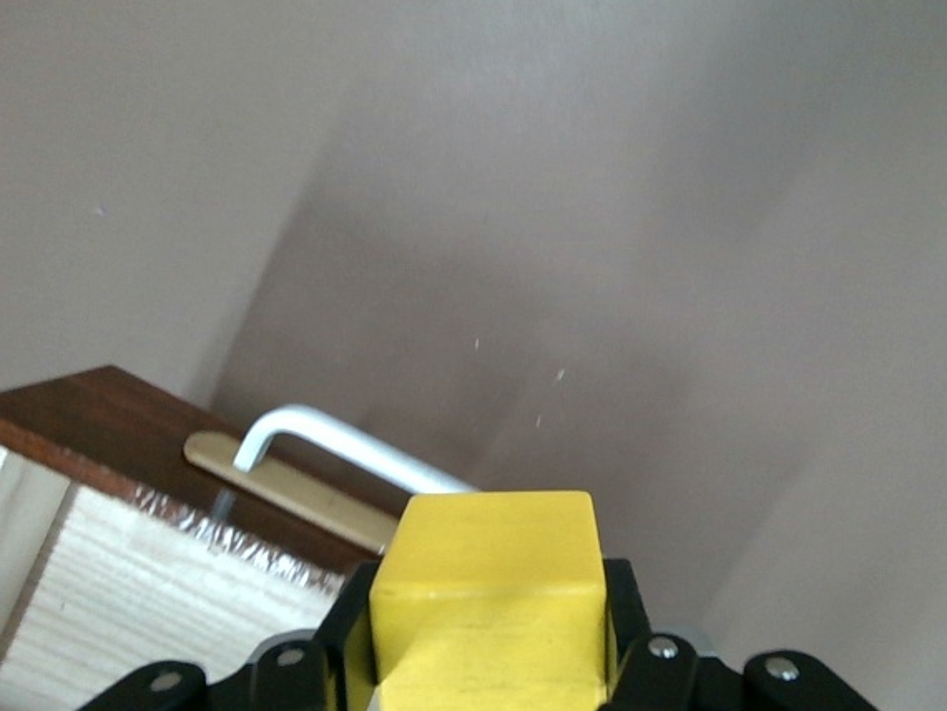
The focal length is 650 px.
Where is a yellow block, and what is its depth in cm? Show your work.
Position in the image: (489, 585)
Endpoints: (371, 622), (603, 622)
Apparent size = 603 - 371 = 232 px
Physical size ≈ 4.8 cm
Distance from the camera = focal length * physical size / apparent size = 650 * 4.8 / 232 = 13.4 cm
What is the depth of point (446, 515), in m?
0.164
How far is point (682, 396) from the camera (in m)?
0.402
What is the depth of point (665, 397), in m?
0.402
